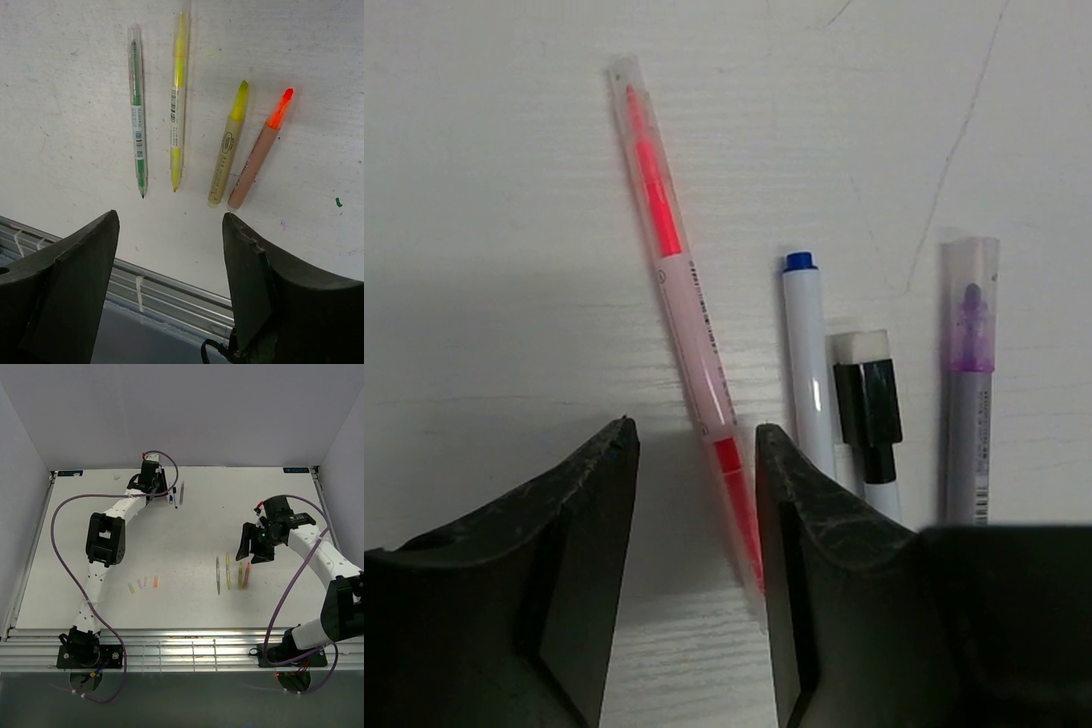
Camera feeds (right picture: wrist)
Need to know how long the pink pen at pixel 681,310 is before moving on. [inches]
5.7 inches
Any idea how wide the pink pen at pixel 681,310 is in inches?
0.4 inches
